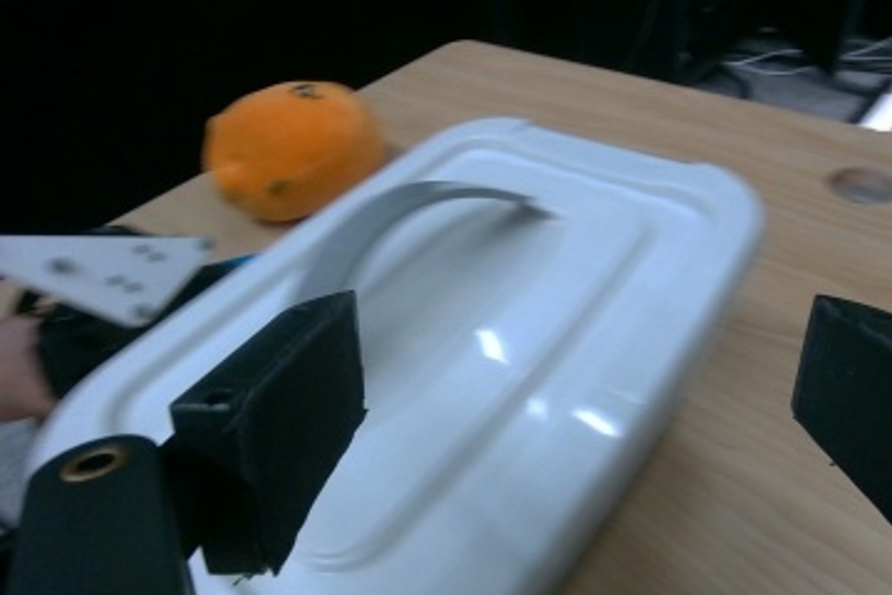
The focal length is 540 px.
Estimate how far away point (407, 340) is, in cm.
18.9
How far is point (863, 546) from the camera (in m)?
0.24
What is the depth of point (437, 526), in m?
0.14
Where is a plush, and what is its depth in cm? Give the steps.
Pixel: (293, 142)
Edges: (218, 190), (362, 103)
Size in the image = √((362 − 218)² + (190 − 103)²) = 168 px
Physical size ≈ 13.8 cm
Distance = focal length × physical size ÷ size in the image = 540 × 13.8 ÷ 168 = 44.4 cm
